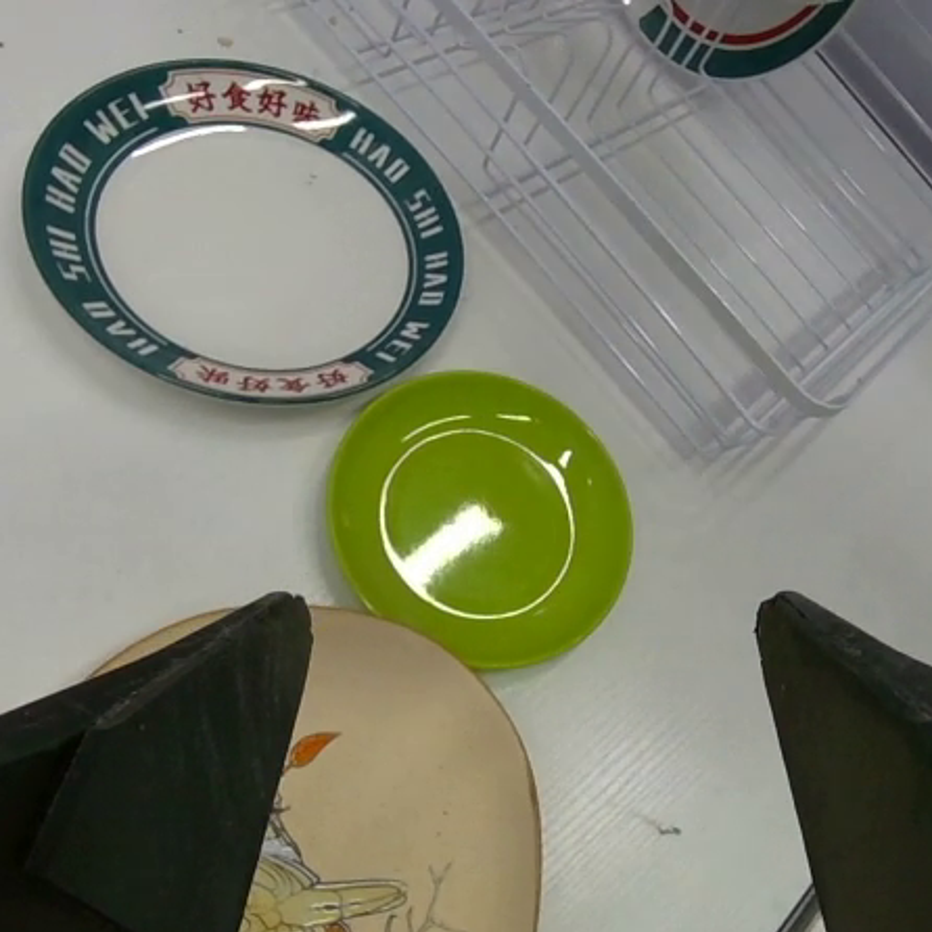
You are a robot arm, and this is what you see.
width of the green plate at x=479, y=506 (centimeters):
15.1
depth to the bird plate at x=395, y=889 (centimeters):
32.5
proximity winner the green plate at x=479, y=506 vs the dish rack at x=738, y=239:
green plate
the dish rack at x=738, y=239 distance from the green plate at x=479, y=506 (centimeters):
28.4
